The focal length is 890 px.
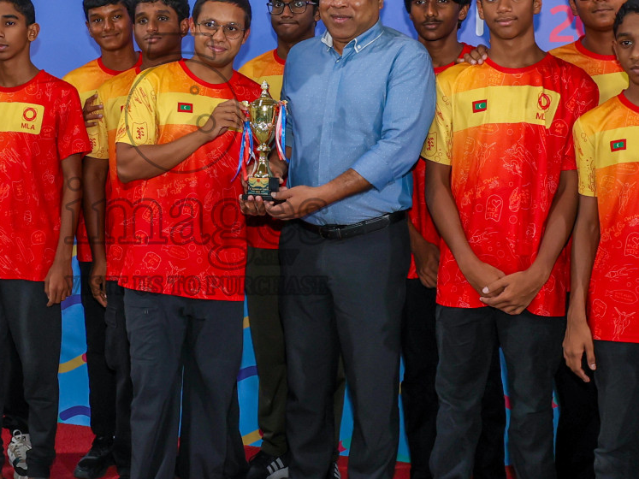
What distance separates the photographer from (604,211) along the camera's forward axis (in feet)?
8.48

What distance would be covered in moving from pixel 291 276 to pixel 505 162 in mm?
710

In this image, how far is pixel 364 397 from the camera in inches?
106

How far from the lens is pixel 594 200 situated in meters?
2.62

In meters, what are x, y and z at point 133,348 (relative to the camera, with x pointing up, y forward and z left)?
(-0.33, 2.72, 0.57)

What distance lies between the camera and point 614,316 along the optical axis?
2.55m

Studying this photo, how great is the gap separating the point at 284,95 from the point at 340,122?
0.24 metres

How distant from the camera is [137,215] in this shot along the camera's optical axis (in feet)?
8.80

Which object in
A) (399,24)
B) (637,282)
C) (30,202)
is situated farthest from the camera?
(399,24)

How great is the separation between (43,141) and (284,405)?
50.8 inches

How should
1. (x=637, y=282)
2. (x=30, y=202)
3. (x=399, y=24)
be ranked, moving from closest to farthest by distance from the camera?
(x=637, y=282) < (x=30, y=202) < (x=399, y=24)

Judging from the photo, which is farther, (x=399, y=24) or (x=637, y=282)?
(x=399, y=24)

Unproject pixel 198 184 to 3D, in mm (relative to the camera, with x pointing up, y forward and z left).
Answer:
(166, 2683, 367)

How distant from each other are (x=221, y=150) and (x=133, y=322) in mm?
590

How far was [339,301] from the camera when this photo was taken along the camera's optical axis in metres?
2.67

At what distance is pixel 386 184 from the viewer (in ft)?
8.62

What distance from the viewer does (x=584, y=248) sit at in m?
2.62

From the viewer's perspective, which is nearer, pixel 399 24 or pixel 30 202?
pixel 30 202

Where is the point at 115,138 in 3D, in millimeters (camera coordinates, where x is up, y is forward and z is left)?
(335, 2905, 678)

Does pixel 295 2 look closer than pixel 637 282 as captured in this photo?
No

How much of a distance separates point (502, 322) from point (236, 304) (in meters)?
0.78

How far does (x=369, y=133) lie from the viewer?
268cm

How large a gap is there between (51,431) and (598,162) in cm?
195
